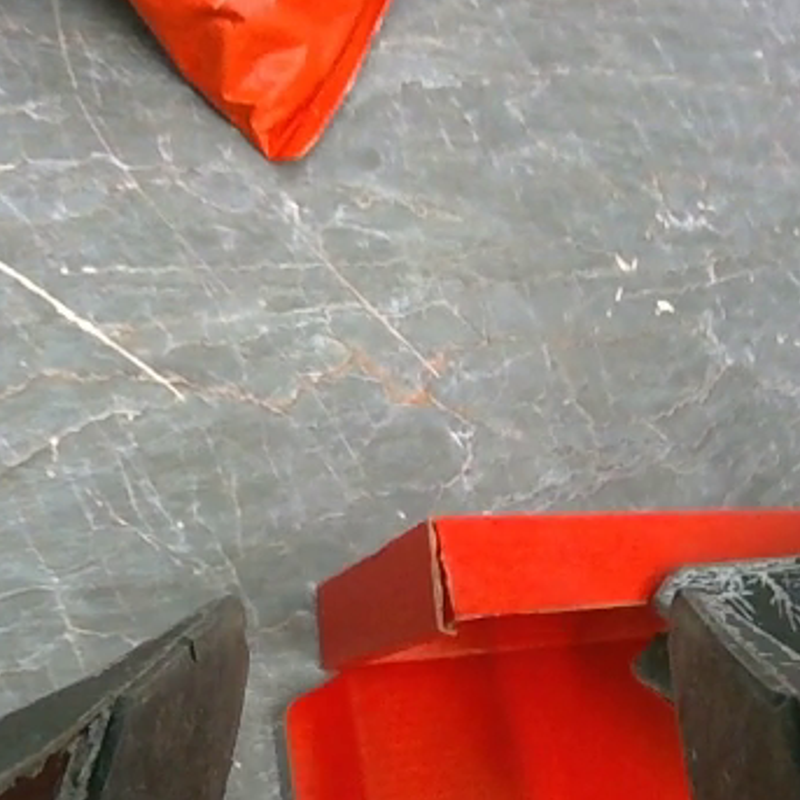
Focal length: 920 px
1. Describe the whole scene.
A grey stone-like surface with white and rusty veins fills most of the view. An open red cardboard box sits at the lower right between two worn dark gripper fingers, and the tip of a shiny orange-red item shows at the top.
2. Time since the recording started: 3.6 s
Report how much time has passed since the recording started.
3.6 s have passed since the recording started.
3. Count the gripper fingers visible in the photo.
Two gripper fingers
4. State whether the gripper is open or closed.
The gripper is open.
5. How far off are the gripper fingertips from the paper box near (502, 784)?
around 13.4 cm
